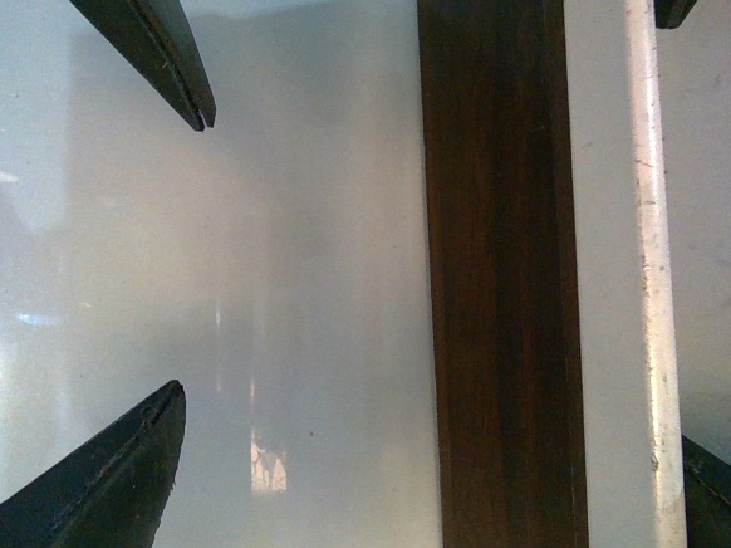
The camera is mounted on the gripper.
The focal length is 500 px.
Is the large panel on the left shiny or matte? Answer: shiny, with reflections
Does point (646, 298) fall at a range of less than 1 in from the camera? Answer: No
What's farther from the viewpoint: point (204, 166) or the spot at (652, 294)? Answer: point (204, 166)
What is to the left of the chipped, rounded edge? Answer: a dark brown vertical strip
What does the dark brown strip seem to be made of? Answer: It looks like wood or a wood-look material.
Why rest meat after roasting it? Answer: Resting helps the meat hold on to its juices when it is cut.
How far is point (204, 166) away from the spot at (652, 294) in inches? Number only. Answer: 7.6
